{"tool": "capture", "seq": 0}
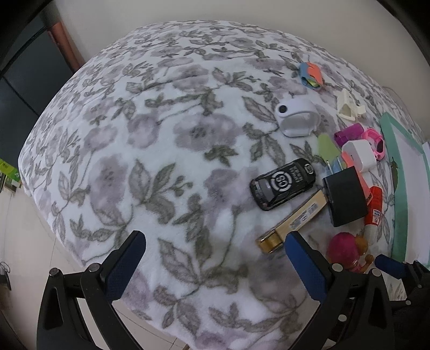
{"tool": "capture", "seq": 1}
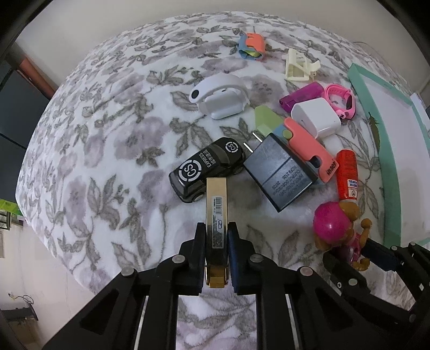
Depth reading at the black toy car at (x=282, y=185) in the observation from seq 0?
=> About 13.3 centimeters.
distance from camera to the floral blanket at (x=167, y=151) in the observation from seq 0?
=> About 17.8 centimeters.
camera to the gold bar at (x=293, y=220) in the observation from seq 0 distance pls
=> About 13.0 centimeters.
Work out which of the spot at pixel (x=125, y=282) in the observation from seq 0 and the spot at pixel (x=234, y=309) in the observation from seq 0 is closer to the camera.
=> The spot at pixel (x=125, y=282) in the observation from seq 0.
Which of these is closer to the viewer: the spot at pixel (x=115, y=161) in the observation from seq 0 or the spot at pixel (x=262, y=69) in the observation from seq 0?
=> The spot at pixel (x=115, y=161) in the observation from seq 0.
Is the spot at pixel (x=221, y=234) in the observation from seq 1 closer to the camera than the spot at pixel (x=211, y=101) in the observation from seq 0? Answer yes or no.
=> Yes.
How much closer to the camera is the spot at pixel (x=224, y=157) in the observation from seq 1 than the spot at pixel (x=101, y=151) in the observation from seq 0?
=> 4.8 centimeters.
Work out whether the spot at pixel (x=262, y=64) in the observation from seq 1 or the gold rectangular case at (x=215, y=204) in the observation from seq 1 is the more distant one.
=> The spot at pixel (x=262, y=64) in the observation from seq 1.
